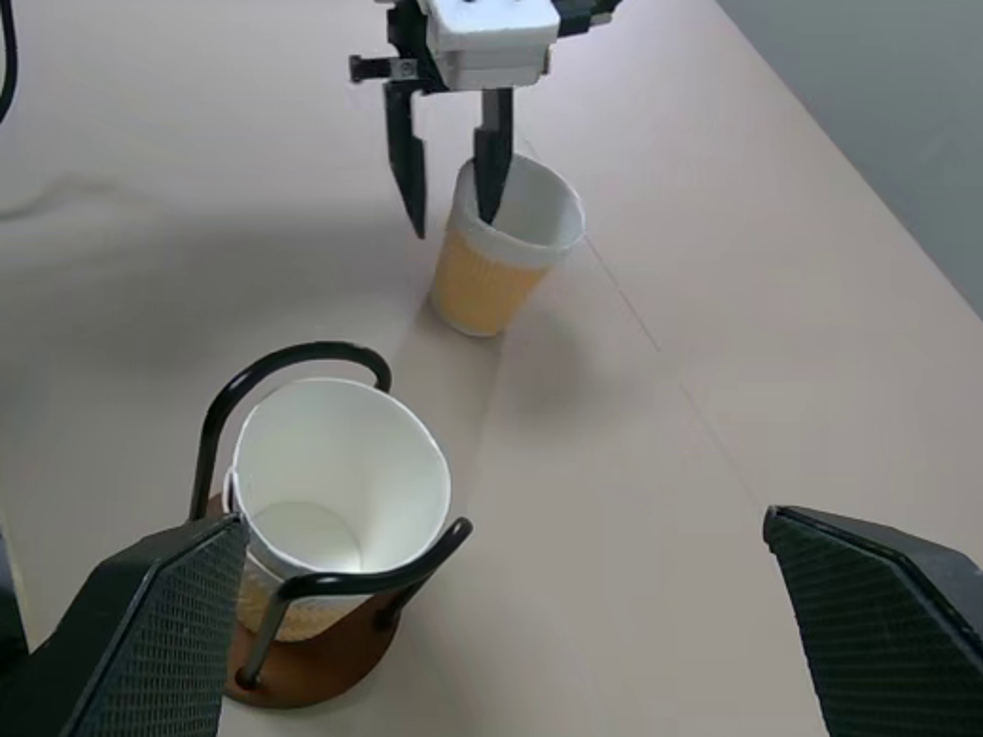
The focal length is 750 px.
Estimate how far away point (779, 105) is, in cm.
76.1
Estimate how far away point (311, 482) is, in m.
0.290
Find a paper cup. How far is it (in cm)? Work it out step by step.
Pixel: (493, 264)
Endpoints: (433, 305), (550, 170)
Size in the image = sqrt((550 - 433)^2 + (305 - 170)^2) = 179 px
Physical size ≈ 10.0 cm
Depth = focal length * physical size / size in the image = 750 * 10.0 / 179 = 41.9 cm
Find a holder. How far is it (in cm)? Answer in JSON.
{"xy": [277, 675], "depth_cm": 31.7}
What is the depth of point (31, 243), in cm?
38.2
